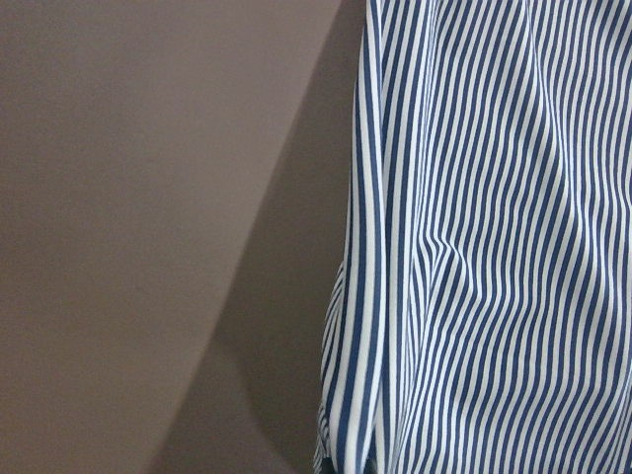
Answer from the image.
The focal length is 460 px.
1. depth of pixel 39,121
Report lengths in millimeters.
~234 millimeters.
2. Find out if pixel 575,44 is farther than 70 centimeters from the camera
No.
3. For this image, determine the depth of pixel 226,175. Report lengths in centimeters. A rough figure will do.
~25 centimeters.
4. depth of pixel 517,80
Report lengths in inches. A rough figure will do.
~11 inches.
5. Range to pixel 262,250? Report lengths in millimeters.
~246 millimeters.
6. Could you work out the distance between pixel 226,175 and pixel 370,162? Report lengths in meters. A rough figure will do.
~0.09 meters.
